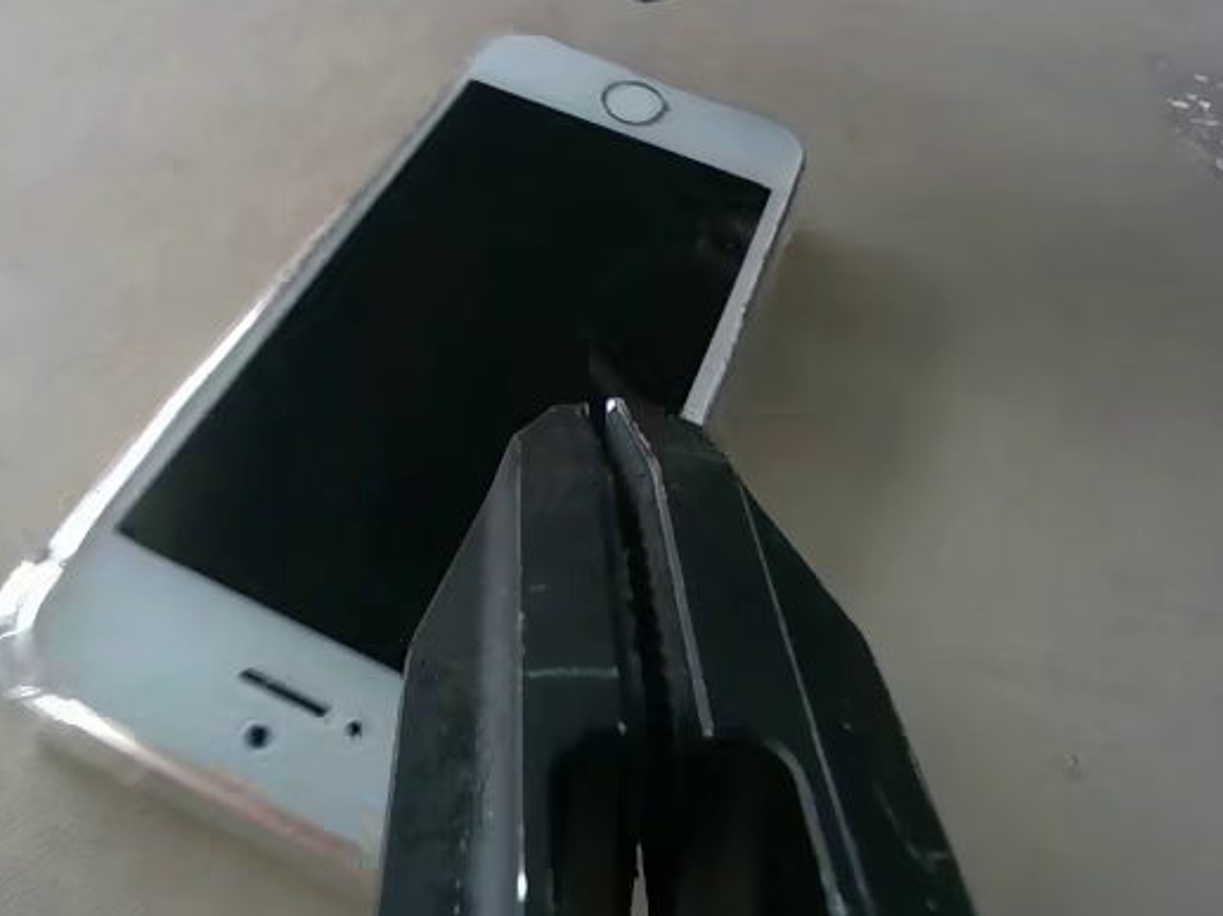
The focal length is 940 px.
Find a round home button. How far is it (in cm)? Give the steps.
Pixel: (632, 102)
Edge pixels: (604, 102), (665, 102)
Apparent size = 665 - 604 = 61 px
Real size ≈ 1.0 cm
Distance from the camera = focal length * real size / apparent size = 940 * 1.0 / 61 = 15.4 cm
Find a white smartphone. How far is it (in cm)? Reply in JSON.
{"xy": [616, 181], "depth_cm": 14.3}
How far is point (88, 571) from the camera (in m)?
0.099
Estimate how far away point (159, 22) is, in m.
0.169
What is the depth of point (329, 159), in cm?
15.3
